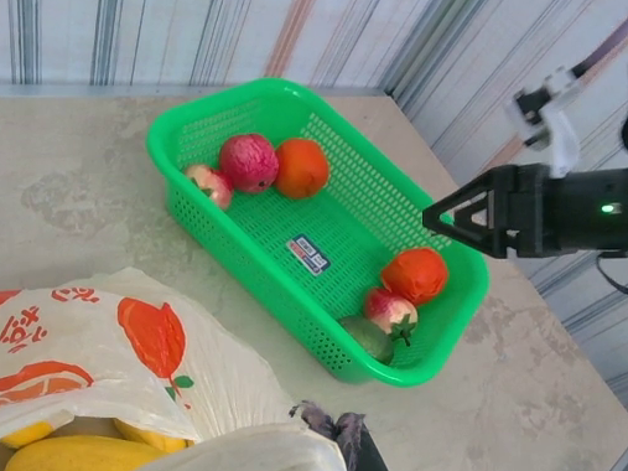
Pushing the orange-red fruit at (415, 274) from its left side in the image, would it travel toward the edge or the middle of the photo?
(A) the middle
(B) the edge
B
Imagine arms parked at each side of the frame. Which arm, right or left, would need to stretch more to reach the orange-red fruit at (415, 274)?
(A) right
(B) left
B
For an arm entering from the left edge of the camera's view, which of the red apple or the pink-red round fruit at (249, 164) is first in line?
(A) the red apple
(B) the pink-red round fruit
B
